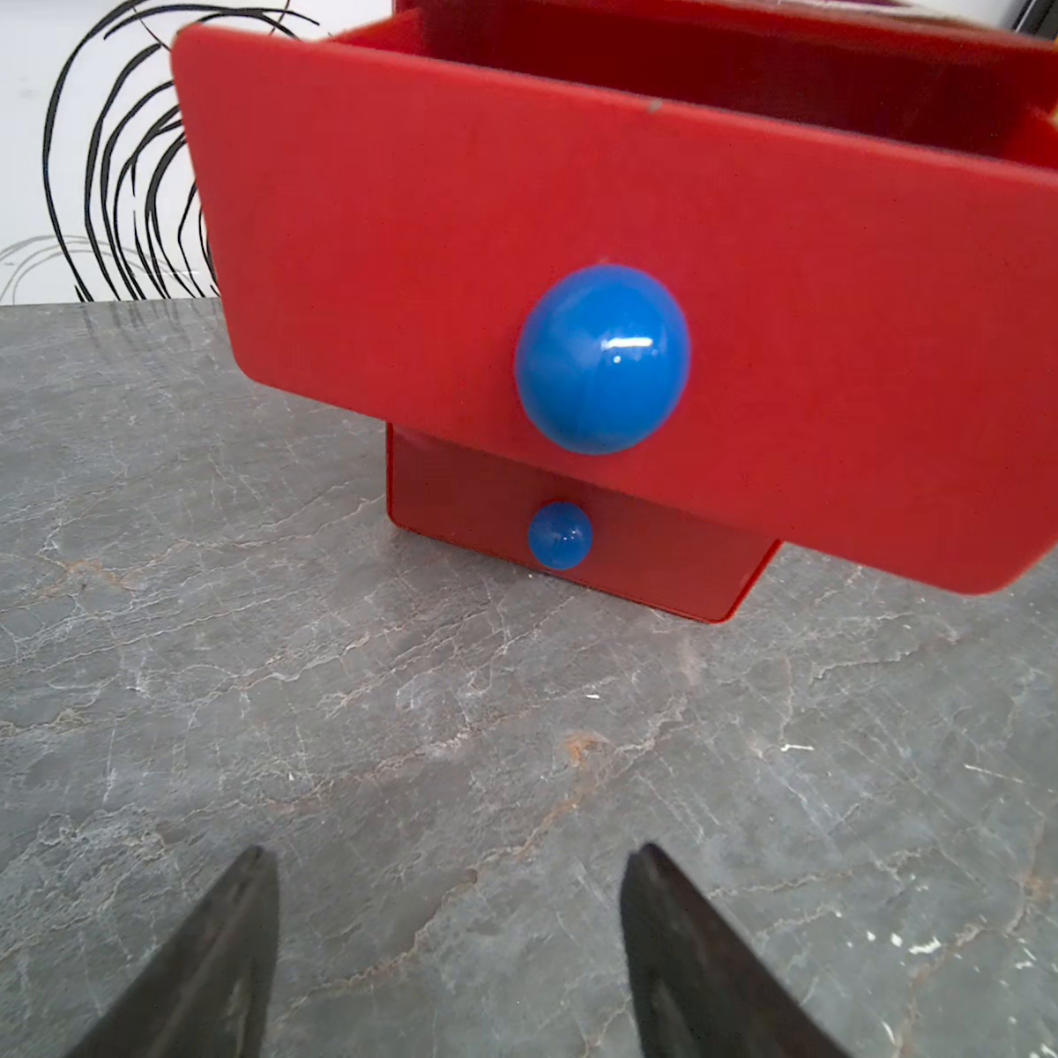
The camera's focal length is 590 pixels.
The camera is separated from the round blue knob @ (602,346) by 4 inches.
